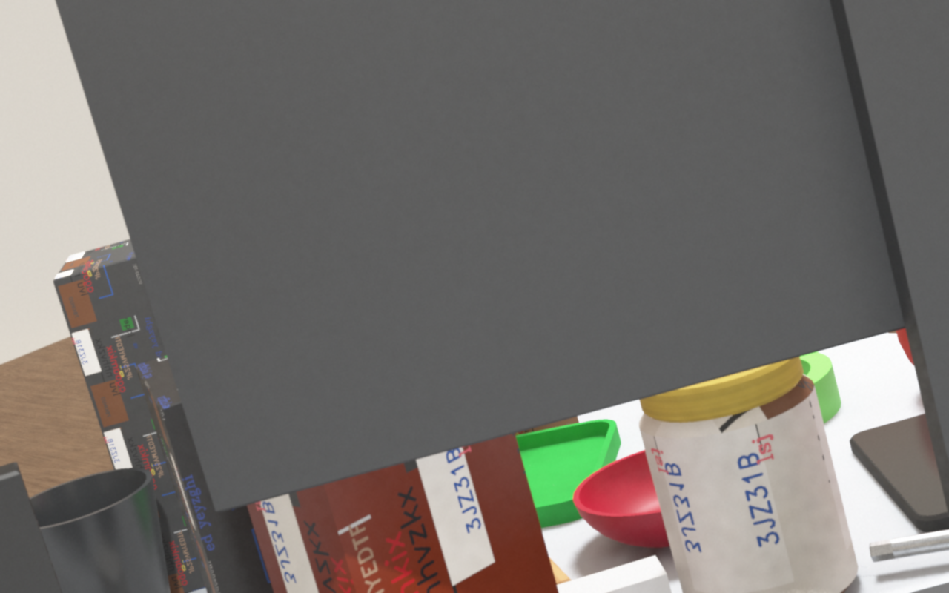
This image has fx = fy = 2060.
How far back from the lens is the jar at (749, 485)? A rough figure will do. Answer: 87 centimetres
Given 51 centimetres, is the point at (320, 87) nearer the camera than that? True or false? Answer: False
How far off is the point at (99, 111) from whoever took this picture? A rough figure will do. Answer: 72 centimetres
